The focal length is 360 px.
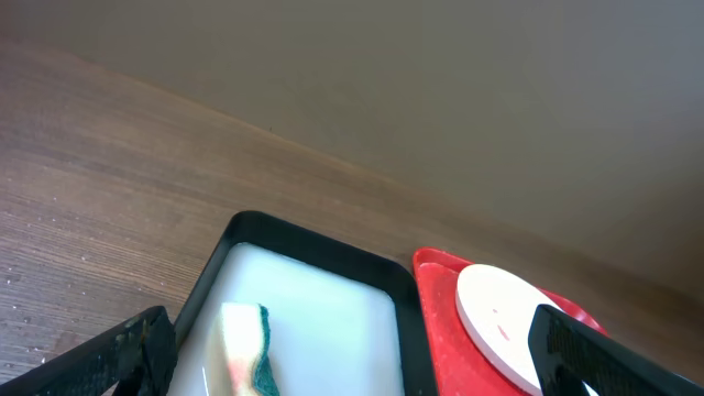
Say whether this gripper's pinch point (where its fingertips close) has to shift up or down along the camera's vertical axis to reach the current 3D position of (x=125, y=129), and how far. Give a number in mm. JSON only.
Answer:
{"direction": "up", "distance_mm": 117}

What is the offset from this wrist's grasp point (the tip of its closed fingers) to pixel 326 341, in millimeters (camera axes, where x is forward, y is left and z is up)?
(198, 21, -84)

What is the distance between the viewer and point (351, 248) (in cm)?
34.9

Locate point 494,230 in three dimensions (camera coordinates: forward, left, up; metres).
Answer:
(0.659, -0.261, -0.059)

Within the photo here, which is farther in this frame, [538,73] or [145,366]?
[538,73]

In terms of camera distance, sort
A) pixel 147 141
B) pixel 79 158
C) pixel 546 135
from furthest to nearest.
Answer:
pixel 546 135 → pixel 147 141 → pixel 79 158

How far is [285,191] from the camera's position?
46.4 centimetres

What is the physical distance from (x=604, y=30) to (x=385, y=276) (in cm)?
50.8

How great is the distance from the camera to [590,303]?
23.03 inches

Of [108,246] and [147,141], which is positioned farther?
[147,141]

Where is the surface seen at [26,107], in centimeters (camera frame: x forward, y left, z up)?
(38.1, 35.1, 9.8)

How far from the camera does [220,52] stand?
52.6cm

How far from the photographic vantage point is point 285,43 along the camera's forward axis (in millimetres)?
523

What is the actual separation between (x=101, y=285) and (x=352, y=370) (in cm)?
19.6

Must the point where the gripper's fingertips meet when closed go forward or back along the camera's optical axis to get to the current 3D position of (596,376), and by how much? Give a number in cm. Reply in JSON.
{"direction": "back", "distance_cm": 2.6}

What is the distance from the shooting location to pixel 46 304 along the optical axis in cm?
22.8

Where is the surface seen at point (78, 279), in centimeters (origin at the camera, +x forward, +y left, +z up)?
(25.0, 19.5, -5.8)

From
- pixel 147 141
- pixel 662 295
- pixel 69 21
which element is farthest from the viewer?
pixel 662 295

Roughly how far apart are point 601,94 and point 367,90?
0.388m

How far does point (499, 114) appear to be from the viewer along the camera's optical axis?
0.597m

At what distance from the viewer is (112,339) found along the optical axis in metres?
0.074

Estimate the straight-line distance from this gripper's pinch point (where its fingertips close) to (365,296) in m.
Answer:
0.271

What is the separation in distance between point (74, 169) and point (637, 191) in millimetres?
895

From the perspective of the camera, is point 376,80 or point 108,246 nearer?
point 108,246

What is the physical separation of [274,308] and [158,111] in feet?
1.152

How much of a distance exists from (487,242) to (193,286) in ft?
1.573

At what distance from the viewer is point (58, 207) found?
0.294m
